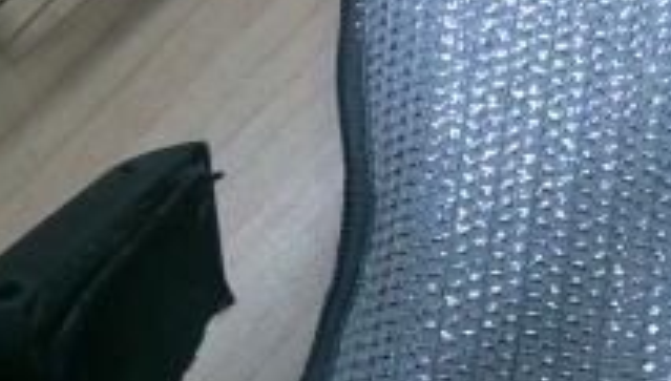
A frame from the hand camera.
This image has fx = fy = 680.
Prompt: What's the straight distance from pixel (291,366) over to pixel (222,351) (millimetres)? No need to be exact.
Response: ~14 mm

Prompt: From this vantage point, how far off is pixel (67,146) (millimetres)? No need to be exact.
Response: ~155 mm

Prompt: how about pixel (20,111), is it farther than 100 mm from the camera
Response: yes

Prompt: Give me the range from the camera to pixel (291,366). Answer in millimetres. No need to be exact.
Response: ~142 mm

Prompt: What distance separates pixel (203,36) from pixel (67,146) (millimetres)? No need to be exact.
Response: ~37 mm

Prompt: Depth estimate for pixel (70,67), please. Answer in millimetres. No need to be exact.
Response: ~155 mm

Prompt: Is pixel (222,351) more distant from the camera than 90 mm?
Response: yes

